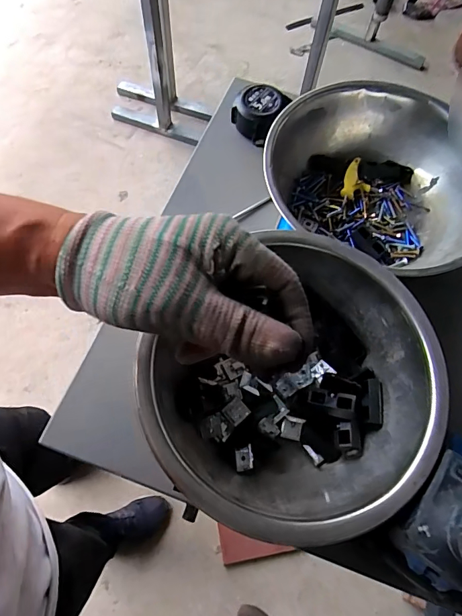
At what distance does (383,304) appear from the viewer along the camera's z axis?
1.168ft

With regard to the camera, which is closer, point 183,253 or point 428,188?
point 183,253

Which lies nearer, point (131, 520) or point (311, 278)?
point (311, 278)

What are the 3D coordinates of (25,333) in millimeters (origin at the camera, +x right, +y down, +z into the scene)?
(-709, 89, 1374)

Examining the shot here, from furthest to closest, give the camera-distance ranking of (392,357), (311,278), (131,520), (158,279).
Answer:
(131,520) > (311,278) > (392,357) > (158,279)

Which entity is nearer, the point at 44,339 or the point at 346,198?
the point at 346,198

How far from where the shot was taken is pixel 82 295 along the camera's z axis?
0.21m

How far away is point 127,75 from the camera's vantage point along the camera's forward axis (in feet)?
6.13

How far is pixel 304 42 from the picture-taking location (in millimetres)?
2063

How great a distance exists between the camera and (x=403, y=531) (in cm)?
27.0

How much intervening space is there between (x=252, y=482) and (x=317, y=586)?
3.480 ft

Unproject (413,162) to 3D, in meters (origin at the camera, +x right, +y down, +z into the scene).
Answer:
(0.217, -0.174, 0.472)

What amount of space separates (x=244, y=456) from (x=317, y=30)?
1295 mm

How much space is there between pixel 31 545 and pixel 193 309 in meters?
0.37

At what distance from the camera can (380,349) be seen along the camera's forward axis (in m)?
0.36

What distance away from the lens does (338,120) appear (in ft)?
1.50

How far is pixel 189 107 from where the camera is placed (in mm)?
1795

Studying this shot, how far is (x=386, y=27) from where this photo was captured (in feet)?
7.43

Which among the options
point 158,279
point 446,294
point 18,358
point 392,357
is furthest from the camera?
point 18,358

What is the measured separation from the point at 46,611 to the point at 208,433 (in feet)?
0.94

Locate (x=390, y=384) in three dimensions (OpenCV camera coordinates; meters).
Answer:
(0.143, 0.068, 0.357)

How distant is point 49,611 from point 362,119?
649 mm

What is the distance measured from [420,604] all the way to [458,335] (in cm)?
100.7
